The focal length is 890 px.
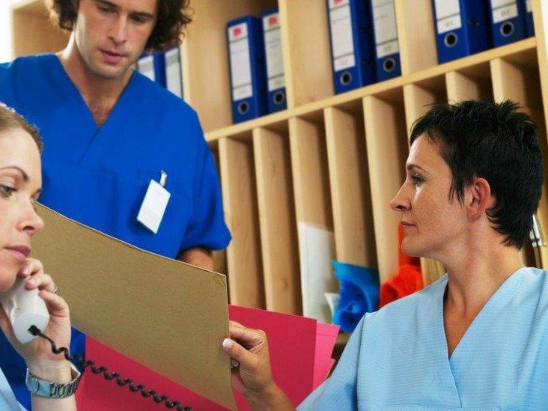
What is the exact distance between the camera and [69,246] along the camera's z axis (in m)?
1.27

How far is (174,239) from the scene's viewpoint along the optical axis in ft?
6.45

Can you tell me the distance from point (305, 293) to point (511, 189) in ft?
3.44

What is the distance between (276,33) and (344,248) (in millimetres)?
729

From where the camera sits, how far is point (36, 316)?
46.9 inches

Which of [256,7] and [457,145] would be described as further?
[256,7]

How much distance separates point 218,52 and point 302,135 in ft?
1.63

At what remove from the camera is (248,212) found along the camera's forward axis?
2.87 meters

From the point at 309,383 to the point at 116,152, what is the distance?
67 centimetres

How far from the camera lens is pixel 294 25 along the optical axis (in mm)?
2674

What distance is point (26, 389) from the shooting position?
5.31 feet

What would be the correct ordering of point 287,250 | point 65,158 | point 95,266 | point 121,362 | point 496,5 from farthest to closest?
point 287,250 → point 496,5 → point 65,158 → point 121,362 → point 95,266

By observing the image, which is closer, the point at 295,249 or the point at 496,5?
the point at 496,5

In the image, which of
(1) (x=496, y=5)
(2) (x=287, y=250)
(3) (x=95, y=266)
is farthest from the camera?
(2) (x=287, y=250)

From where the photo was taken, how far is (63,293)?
133 cm

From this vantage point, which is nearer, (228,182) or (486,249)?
(486,249)

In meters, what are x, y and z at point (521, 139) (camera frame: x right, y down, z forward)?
(0.44, -0.12, 1.59)

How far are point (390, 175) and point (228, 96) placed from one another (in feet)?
2.27

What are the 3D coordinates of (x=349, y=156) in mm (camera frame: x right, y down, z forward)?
(223, -143, 2611)

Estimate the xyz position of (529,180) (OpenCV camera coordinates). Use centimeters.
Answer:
(46, -5, 159)

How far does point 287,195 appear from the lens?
2809 mm

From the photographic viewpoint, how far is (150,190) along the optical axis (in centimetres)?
189

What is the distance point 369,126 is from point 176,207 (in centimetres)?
72
